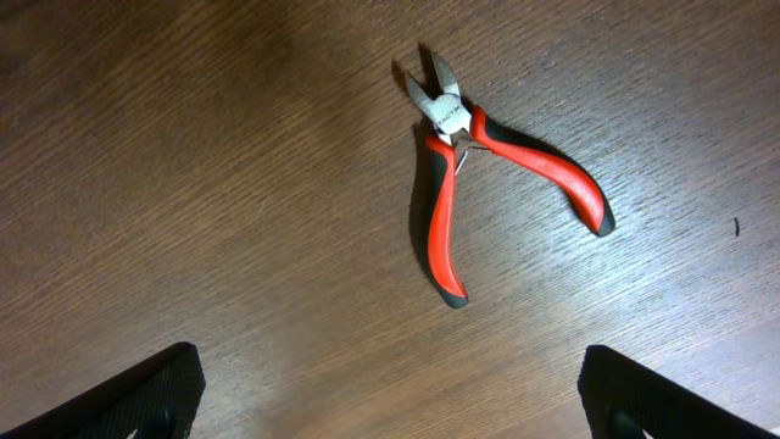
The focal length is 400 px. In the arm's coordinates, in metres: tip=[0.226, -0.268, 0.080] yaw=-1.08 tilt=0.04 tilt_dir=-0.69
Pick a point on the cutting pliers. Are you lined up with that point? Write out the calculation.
Cutting pliers: pixel (507, 144)
Going straight down, the gripper lands at: (379, 215)
Error right in the image ~ 0.049 m
Error up in the image ~ 0.035 m
Image right, in the arm's axes = (cos(yaw), sin(yaw)) = (cos(-1.08), sin(-1.08)) = (0.471, -0.882)
Image up, in the arm's axes = (-sin(yaw), cos(yaw)) = (0.882, 0.471)
Move = error right * image right + error up * image up = 0.049 * (0.471, -0.882) + 0.035 * (0.882, 0.471) = (0.054, -0.027) m
Goal = tip + move = (0.226, -0.268) + (0.054, -0.027) = (0.280, -0.295) m
Distance to move = sqrt(0.054**2 + (-0.027)**2) = 0.060 m
Lined up (within 0.02 m)? 0.060 >= 0.02, so no
